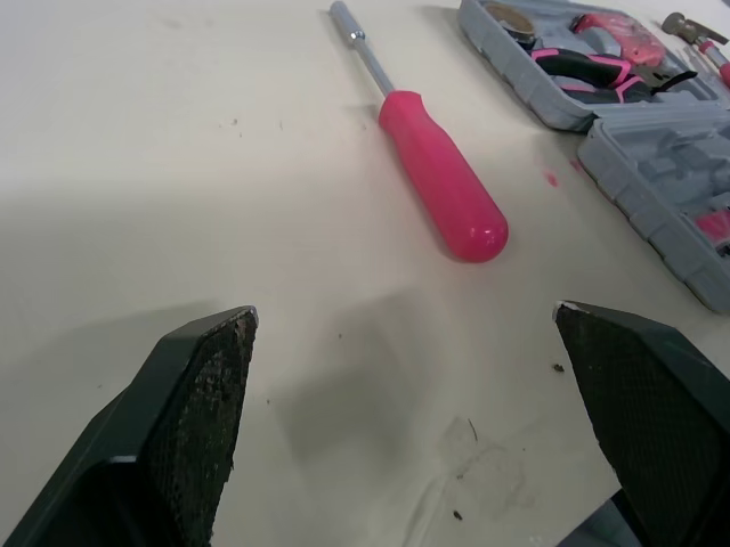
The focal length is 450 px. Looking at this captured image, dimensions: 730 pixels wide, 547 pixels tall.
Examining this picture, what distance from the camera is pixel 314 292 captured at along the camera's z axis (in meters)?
0.14

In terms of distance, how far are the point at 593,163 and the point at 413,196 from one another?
0.11 metres

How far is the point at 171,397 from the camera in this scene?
0.06 m

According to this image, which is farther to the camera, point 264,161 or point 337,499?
point 264,161

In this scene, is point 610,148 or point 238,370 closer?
point 238,370

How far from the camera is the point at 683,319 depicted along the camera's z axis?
19.6cm

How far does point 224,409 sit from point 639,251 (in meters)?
0.21

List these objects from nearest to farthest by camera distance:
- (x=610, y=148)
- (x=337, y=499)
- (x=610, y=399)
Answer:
(x=610, y=399), (x=337, y=499), (x=610, y=148)

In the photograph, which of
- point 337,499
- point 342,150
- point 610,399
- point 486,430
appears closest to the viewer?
point 610,399

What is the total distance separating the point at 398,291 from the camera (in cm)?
14.9

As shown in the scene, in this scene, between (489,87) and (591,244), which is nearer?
(591,244)

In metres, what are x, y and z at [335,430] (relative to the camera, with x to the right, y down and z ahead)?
(-0.009, 0.040, 0.119)

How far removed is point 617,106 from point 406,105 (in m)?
0.14

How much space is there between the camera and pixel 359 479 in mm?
114

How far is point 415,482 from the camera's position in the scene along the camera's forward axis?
0.12 metres

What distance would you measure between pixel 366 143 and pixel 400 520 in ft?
0.45

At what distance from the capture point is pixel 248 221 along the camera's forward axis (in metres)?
0.14

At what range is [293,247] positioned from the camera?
143mm

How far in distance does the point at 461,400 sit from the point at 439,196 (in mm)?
73

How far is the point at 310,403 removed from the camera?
120mm

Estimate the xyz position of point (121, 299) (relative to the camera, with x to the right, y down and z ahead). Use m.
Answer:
(-0.065, 0.006, 0.116)

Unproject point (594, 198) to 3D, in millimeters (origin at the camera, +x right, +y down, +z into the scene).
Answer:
(114, -40, 224)

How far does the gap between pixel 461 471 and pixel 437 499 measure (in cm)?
1.1
